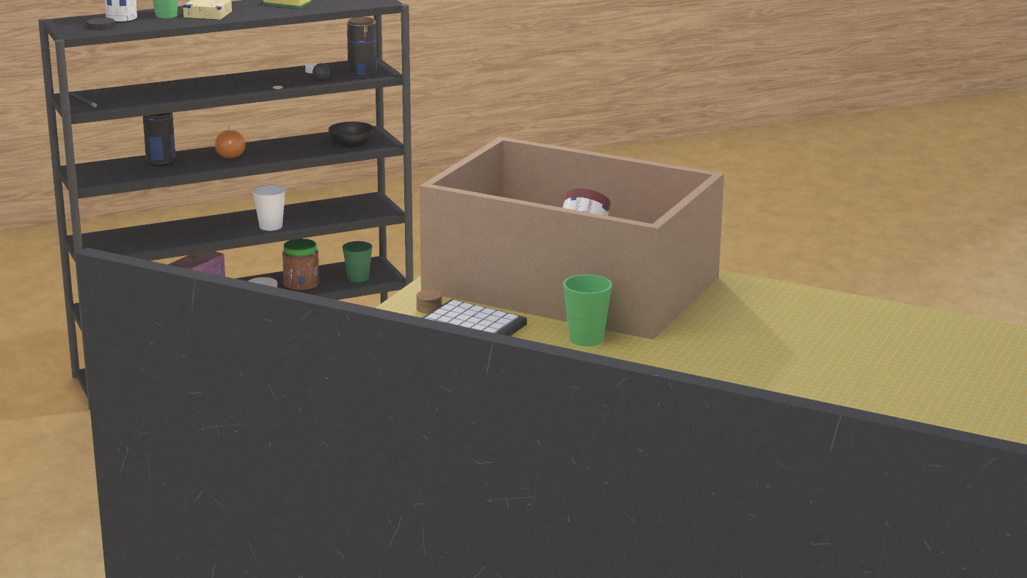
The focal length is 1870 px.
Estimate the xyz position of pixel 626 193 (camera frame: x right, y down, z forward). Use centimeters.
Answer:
(17.4, -14.8, 289.6)

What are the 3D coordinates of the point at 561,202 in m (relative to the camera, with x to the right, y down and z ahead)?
(0.076, -0.136, 2.955)

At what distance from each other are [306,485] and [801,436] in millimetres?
596

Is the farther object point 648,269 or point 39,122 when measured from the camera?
point 39,122

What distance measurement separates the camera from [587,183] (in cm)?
292.1

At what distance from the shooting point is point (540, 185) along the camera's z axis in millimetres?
2962

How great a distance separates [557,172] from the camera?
9.642 feet

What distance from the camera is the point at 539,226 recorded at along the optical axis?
8.845ft

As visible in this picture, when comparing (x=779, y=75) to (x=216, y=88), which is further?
(x=779, y=75)

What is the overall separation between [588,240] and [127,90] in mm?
1811

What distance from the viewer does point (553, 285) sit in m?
2.721

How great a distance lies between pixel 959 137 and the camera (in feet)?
19.935

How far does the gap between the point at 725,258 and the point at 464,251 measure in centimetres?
241.7

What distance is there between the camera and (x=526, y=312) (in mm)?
2758

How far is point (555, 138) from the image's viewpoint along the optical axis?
5.876 metres

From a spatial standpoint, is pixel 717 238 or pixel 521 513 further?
pixel 717 238

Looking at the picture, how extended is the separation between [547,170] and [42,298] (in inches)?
89.25
